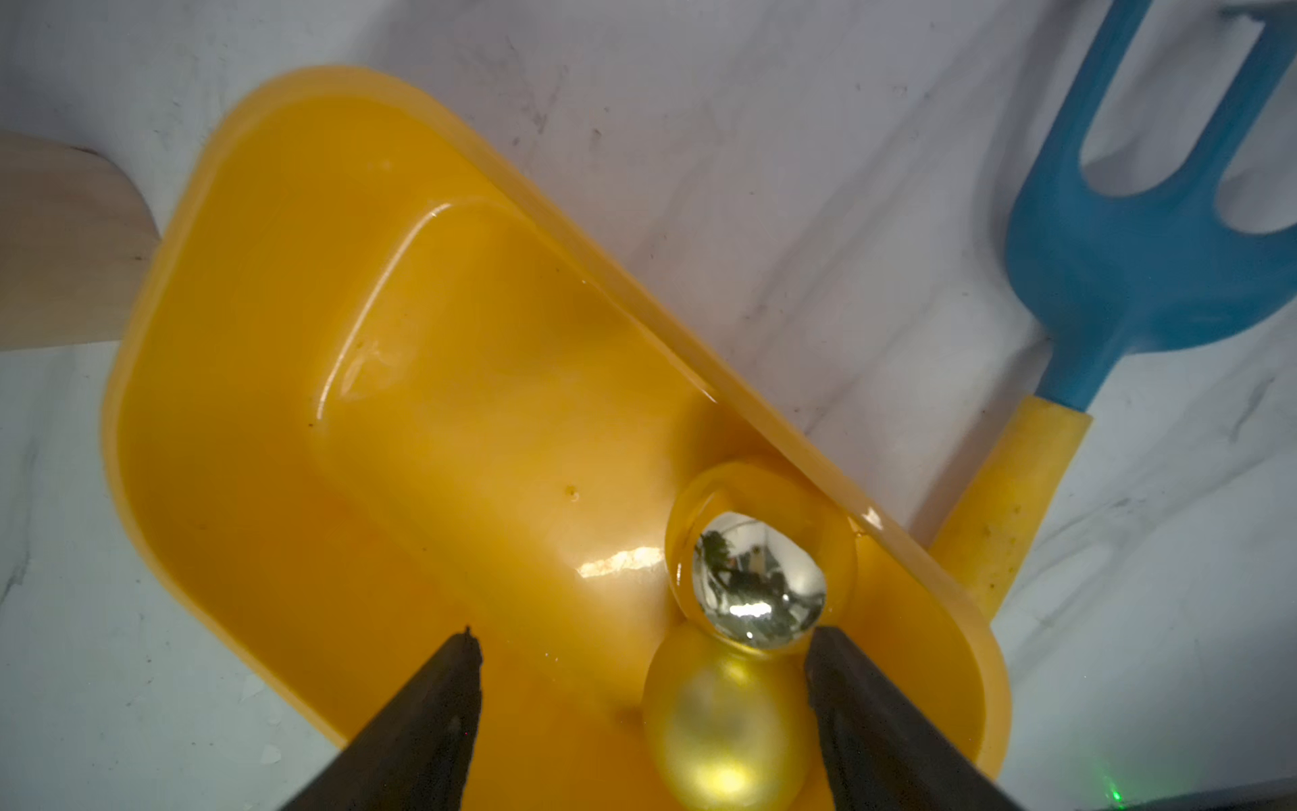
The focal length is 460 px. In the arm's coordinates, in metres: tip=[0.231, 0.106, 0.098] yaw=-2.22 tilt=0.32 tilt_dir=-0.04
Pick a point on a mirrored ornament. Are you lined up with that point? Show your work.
Mirrored ornament: at (761, 579)
Spot straight below the gripper: (669, 550)
Error right in the picture ≈ 0.026 m
Error up in the picture ≈ -0.001 m
Picture right, in the arm's axes = (cos(yaw), sin(yaw)) = (cos(-2.22), sin(-2.22)) = (-0.605, -0.797)
Picture up, in the arm's axes = (-sin(yaw), cos(yaw)) = (0.797, -0.605)
Move = error right × picture right + error up × picture up = 0.026 × (-0.605, -0.797) + (-0.001) × (0.797, -0.605) = (-0.017, -0.020) m
Target = tip + move = (0.231, 0.106) + (-0.017, -0.020) = (0.214, 0.086) m
Distance to move = √((-0.017)² + (-0.020)²) = 0.026 m
Lined up (within 0.02 m)? 0.026 ≥ 0.02, so no
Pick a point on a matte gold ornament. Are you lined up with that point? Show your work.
Matte gold ornament: at (724, 724)
Spot straight below the gripper: (669, 550)
Error right in the picture ≈ 0.018 m
Error up in the picture ≈ -0.042 m
Picture right, in the arm's axes = (cos(yaw), sin(yaw)) = (cos(-2.22), sin(-2.22)) = (-0.605, -0.797)
Picture up, in the arm's axes = (-sin(yaw), cos(yaw)) = (0.797, -0.605)
Move = error right × picture right + error up × picture up = 0.018 × (-0.605, -0.797) + (-0.042) × (0.797, -0.605) = (-0.044, 0.011) m
Target = tip + move = (0.231, 0.106) + (-0.044, 0.011) = (0.187, 0.117) m
Distance to move = √((-0.044)² + 0.011²) = 0.045 m
Lined up (within 0.02 m)? 0.045 ≥ 0.02, so no
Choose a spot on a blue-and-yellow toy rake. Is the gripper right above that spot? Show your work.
Blue-and-yellow toy rake: at (1123, 282)
Spot straight below the gripper: (669, 550)
Error right in the picture ≈ 0.118 m
Error up in the picture ≈ 0.074 m
Picture right, in the arm's axes = (cos(yaw), sin(yaw)) = (cos(-2.22), sin(-2.22)) = (-0.605, -0.797)
Picture up, in the arm's axes = (-sin(yaw), cos(yaw)) = (0.797, -0.605)
Move = error right × picture right + error up × picture up = 0.118 × (-0.605, -0.797) + 0.074 × (0.797, -0.605) = (-0.012, -0.139) m
Target = tip + move = (0.231, 0.106) + (-0.012, -0.139) = (0.219, -0.033) m
Distance to move = √((-0.012)² + (-0.139)²) = 0.140 m
Lined up (within 0.02 m)? 0.140 ≥ 0.02, so no
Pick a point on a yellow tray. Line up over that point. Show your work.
Yellow tray: at (352, 420)
Spot straight below the gripper: (669, 550)
Error right in the picture ≈ -0.141 m
Error up in the picture ≈ 0.020 m
Picture right, in the arm's axes = (cos(yaw), sin(yaw)) = (cos(-2.22), sin(-2.22)) = (-0.605, -0.797)
Picture up, in the arm's axes = (-sin(yaw), cos(yaw)) = (0.797, -0.605)
Move = error right × picture right + error up × picture up = -0.141 × (-0.605, -0.797) + 0.020 × (0.797, -0.605) = (0.101, 0.100) m
Target = tip + move = (0.231, 0.106) + (0.101, 0.100) = (0.332, 0.206) m
Distance to move = √(0.101² + 0.100²) = 0.142 m
Lined up before moving (within 0.02 m)? 0.142 ≥ 0.02, so no
